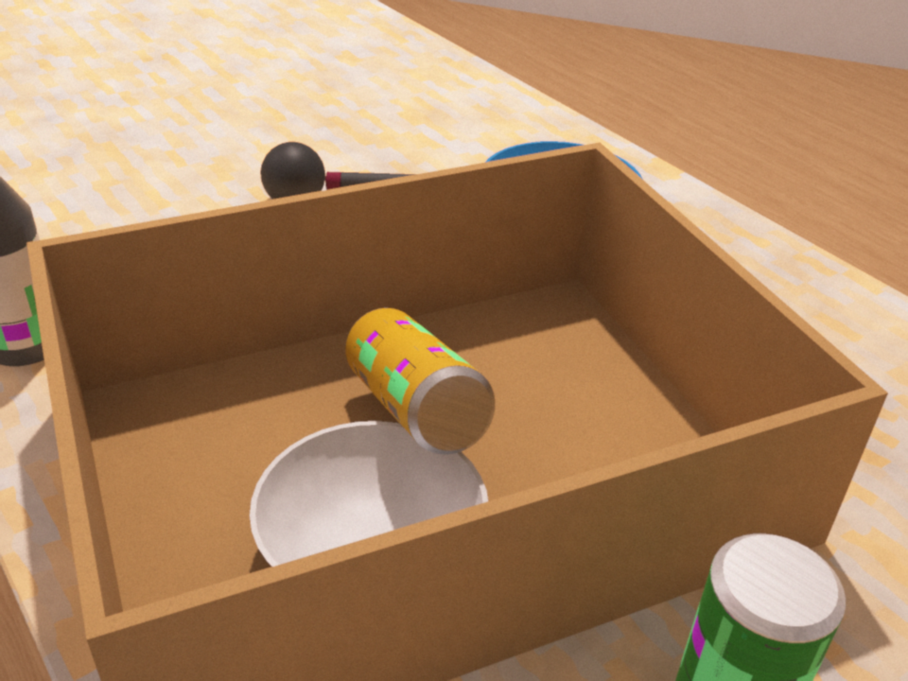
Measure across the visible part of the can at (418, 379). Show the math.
Physical size ~ 5.0 cm
Edge pixels: (388, 410), (449, 349)
Apparent size = sqrt((449 - 388)**2 + (410 - 349)**2) = 86 px
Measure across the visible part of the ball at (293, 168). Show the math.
Physical size ~ 5.4 cm
Edge pixels: (260, 174), (322, 163)
Apparent size = sqrt((322 - 260)**2 + (174 - 163)**2) = 63 px
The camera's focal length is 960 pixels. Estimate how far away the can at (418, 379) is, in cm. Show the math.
Depth = focal length * physical size / apparent size = 960 * 5.0 / 86 = 55.8 cm
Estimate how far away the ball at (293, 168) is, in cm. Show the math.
Depth = focal length * physical size / apparent size = 960 * 5.4 / 63 = 82.3 cm
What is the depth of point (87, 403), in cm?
64.5
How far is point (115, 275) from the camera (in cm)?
61.2
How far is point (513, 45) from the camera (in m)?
3.501
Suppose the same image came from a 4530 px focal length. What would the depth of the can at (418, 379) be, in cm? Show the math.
Depth = focal length * physical size / apparent size = 4530 * 5.0 / 86 = 263.4 cm
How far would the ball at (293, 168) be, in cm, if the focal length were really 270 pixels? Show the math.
Depth = focal length * physical size / apparent size = 270 * 5.4 / 63 = 23.1 cm
